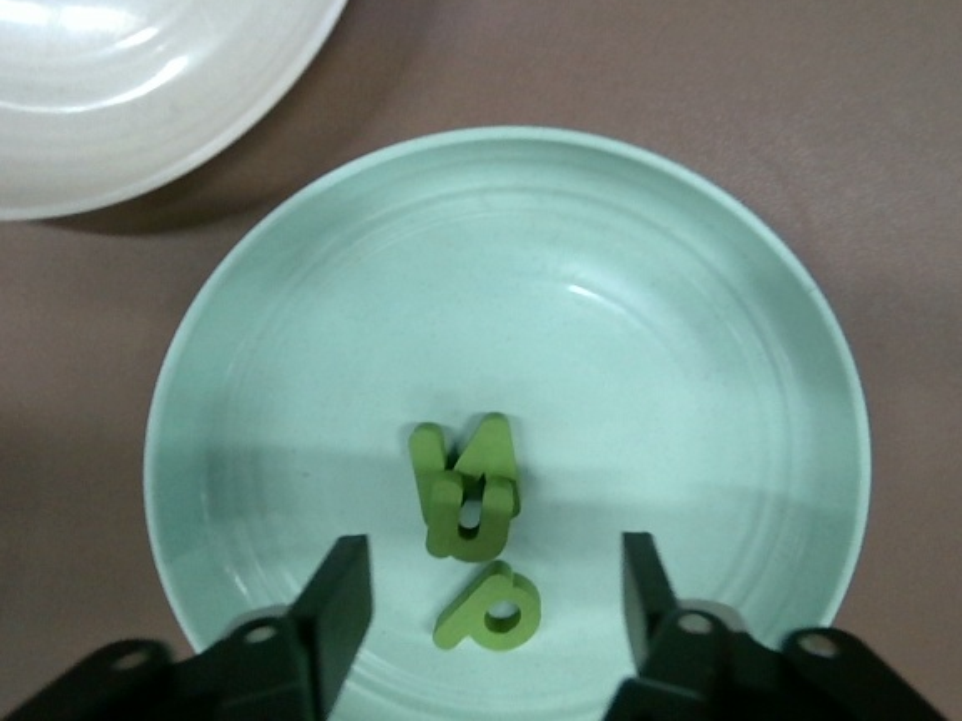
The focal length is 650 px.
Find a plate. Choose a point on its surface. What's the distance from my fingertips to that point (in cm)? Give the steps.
Where the fingertips would meet: pixel (495, 558), depth: about 16.4 cm
Plate: pixel (668, 339), depth: about 19.5 cm
Ahead = object depth - fingertip depth = 19.5 - 16.4 = 3.1 cm
Right of the fingertips: about 5.0 cm
Down from the fingertips: about -5.5 cm
Straight-line distance = sqrt(ahead^2 + right^2 + down^2) = sqrt(3.1^2 + 5.0^2 + (-5.5)^2) = 8.1 cm
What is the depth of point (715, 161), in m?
0.193
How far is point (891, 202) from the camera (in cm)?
19.7
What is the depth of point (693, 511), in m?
0.203
